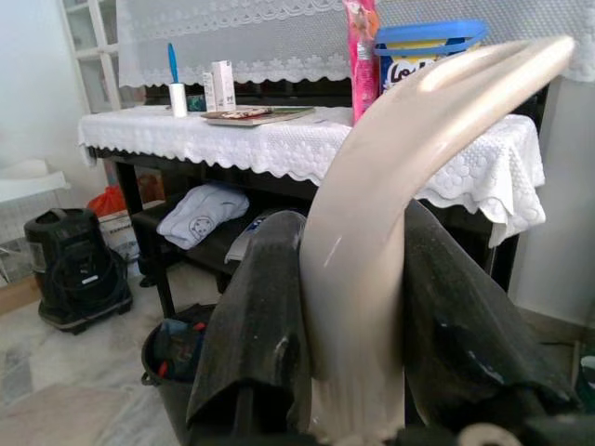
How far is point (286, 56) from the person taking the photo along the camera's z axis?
1030mm

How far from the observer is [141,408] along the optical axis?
1.015 meters

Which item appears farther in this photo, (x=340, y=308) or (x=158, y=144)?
(x=158, y=144)

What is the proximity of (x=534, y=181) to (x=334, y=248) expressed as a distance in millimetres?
743

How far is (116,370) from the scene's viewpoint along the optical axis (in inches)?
45.11

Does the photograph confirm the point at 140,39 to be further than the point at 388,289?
Yes

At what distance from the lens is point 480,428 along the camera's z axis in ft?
0.273

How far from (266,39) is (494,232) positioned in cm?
80.3

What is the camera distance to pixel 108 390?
3.515 feet

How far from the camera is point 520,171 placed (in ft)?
1.785

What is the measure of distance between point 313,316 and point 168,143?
3.413ft

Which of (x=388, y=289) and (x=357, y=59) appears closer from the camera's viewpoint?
(x=388, y=289)

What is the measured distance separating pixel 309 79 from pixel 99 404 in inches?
41.71

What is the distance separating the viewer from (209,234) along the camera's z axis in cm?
98.6

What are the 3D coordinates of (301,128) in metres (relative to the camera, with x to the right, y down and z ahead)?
(0.008, -0.178, 0.744)

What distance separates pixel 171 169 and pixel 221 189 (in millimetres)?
164

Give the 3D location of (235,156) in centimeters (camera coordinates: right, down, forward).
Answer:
(-14.2, -14.3, 86.5)

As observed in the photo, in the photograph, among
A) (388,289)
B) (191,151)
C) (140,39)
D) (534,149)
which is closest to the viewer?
(388,289)

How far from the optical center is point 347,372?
74 mm

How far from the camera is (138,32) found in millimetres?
1321

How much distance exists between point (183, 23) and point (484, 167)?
1056 millimetres

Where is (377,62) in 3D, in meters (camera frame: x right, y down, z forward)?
(0.150, -0.292, 0.702)

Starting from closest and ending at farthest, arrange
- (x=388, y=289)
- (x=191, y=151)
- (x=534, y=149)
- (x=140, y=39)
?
(x=388, y=289), (x=534, y=149), (x=191, y=151), (x=140, y=39)
